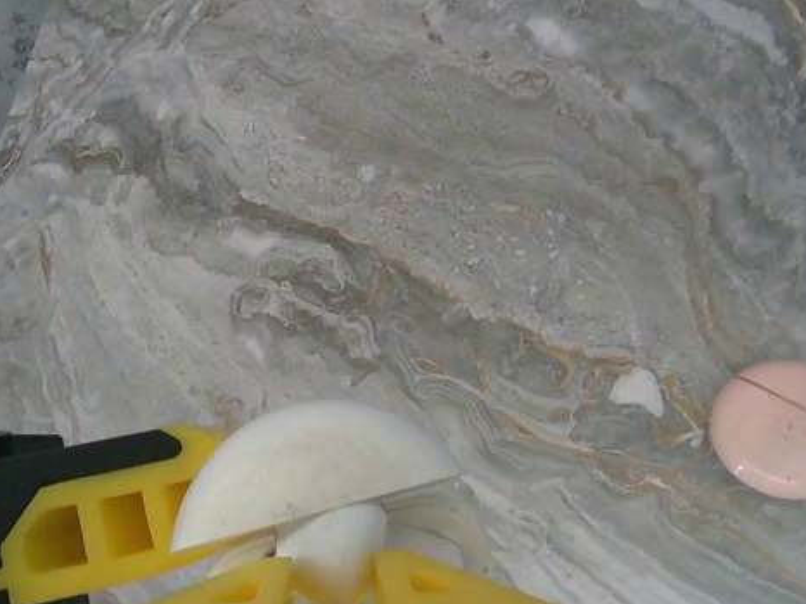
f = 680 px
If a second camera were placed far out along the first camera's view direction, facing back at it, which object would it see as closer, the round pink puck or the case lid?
the round pink puck
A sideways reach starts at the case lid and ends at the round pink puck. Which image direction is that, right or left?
right
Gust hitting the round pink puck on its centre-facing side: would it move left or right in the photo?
right
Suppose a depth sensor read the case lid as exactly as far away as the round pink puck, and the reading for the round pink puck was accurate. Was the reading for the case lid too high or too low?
too high
